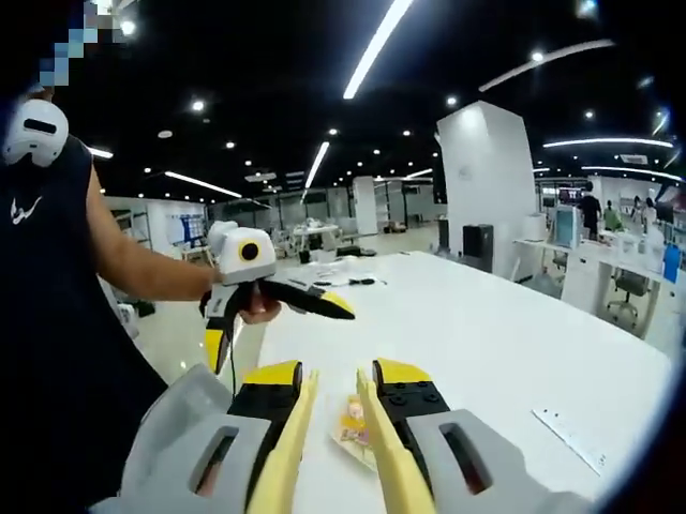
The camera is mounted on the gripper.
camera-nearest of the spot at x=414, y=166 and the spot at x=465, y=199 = the spot at x=465, y=199
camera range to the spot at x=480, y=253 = 2.4 metres
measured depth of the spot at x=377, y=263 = 1.6 metres
